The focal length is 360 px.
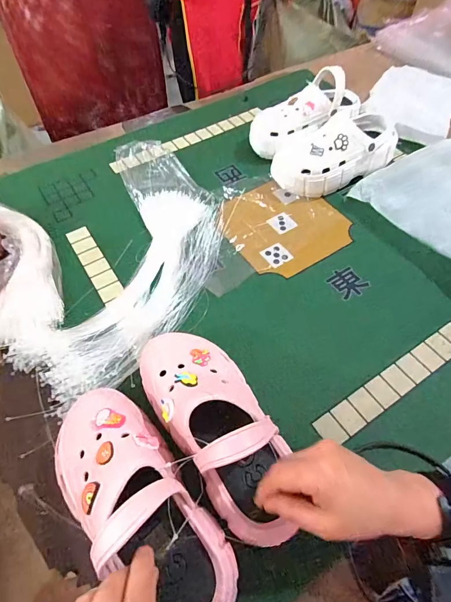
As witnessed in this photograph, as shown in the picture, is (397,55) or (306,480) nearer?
(306,480)

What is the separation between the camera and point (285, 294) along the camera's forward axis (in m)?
0.585

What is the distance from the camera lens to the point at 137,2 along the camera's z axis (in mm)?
1088

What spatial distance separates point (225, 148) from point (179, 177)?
150 millimetres

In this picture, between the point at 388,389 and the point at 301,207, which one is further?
the point at 301,207

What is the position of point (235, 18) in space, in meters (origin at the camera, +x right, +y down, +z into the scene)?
(0.024, -0.721, 0.911)

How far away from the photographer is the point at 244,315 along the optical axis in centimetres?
55.8

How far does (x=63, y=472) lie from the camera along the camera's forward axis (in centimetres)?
37.8

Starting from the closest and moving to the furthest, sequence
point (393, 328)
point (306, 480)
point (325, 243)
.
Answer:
point (306, 480), point (393, 328), point (325, 243)

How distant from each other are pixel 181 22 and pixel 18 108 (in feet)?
4.856

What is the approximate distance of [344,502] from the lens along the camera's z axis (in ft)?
0.945

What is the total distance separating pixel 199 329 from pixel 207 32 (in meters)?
0.823

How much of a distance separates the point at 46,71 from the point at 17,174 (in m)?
0.608

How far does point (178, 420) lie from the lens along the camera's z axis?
0.367 meters

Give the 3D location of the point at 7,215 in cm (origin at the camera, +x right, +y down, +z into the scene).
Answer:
(-39.2, -15.3, 64.0)

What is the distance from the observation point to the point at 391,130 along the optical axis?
2.241 feet

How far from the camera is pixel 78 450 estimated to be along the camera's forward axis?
0.378 m

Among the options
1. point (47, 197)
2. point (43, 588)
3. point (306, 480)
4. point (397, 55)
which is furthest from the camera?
point (397, 55)

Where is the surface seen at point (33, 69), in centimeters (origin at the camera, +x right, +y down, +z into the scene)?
(-59.6, -71.6, 110.6)

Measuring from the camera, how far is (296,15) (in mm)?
986

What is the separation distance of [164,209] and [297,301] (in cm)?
30.3

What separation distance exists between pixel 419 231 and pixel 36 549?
692mm
